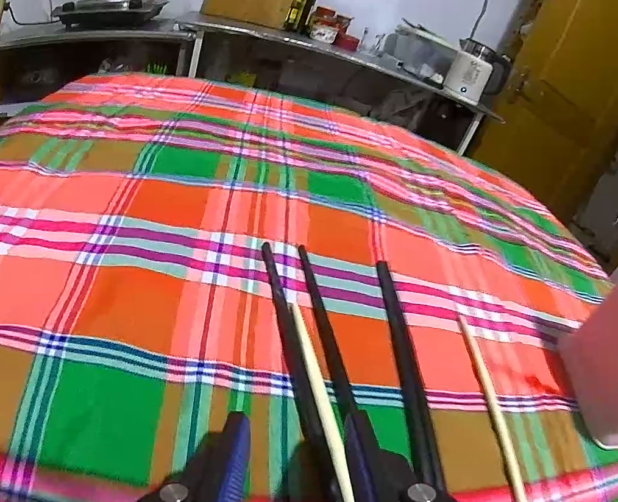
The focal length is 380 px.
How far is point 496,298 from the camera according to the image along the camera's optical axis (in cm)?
25.2

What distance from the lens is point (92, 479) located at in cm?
9.2

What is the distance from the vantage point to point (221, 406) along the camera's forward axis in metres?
0.131

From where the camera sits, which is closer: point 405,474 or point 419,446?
point 405,474

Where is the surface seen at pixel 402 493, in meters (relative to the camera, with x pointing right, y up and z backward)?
(0.022, -0.053, -0.069)

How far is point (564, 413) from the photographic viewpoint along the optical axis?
0.185 m

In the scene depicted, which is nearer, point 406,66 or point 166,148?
point 166,148

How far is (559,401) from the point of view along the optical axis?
192 mm

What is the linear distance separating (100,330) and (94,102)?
0.305m

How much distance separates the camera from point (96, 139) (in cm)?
25.4

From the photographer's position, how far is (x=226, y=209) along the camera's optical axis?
0.732ft

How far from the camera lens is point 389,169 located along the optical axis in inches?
13.81

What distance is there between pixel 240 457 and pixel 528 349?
215 millimetres

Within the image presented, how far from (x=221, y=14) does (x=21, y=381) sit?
1.512 metres

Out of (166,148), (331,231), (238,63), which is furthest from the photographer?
(238,63)

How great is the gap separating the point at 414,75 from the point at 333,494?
142.0 centimetres

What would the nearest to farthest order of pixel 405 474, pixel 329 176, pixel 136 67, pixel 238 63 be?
pixel 405 474
pixel 329 176
pixel 136 67
pixel 238 63

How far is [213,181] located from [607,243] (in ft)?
13.414

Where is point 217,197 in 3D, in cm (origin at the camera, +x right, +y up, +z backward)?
(-5.6, 3.5, -23.0)

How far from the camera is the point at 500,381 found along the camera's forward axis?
0.189 metres

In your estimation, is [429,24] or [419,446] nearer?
[419,446]

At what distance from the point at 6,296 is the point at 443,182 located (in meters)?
0.373

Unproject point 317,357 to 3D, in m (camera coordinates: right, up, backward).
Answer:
(0.004, -0.048, -0.164)
